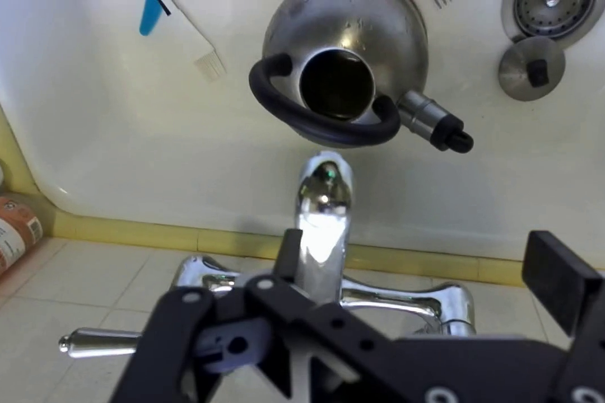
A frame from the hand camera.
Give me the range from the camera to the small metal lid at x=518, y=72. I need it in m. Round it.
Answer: I'd estimate 0.48 metres.
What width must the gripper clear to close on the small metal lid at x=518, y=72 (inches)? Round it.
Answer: Just about 3 inches.
